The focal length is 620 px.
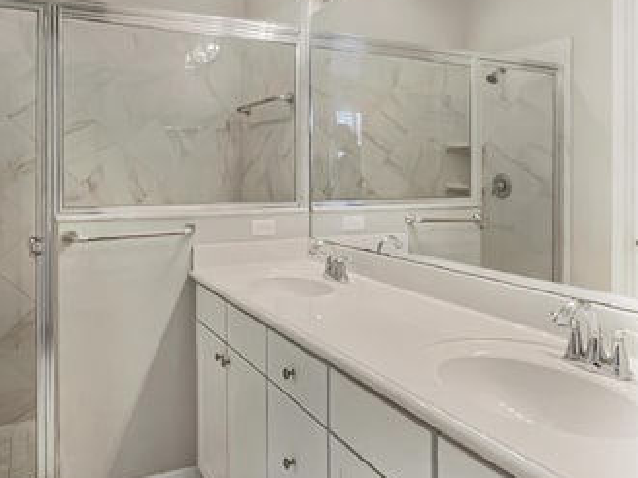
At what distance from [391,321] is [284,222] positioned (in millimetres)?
1160

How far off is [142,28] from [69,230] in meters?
0.82

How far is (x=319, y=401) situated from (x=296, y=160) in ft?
5.08

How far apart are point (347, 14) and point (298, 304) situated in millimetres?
1217

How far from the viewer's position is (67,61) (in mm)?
2343

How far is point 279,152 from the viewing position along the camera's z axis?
8.90 feet

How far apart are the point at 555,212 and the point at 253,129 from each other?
5.16 feet

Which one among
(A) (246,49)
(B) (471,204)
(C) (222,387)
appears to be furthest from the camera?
(A) (246,49)

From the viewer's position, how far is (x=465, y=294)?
1694 mm

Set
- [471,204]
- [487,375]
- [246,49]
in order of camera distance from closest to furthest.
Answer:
[487,375]
[471,204]
[246,49]

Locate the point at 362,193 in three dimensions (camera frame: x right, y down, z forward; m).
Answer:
(0.17, -0.17, 2.33)

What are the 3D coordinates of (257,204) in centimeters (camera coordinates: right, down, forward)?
(-25, -14, 262)

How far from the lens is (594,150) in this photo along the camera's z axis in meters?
1.31

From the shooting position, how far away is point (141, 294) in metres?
2.38

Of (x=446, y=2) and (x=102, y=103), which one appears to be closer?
(x=446, y=2)

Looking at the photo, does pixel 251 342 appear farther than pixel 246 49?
No

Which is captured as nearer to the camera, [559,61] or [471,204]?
[559,61]

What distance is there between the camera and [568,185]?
138 cm

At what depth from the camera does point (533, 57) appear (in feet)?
4.79

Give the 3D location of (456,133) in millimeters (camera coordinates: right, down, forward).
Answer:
(394, -299, 1795)

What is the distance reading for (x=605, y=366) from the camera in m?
1.13

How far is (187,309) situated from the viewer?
246 centimetres

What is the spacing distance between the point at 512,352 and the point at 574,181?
0.41m
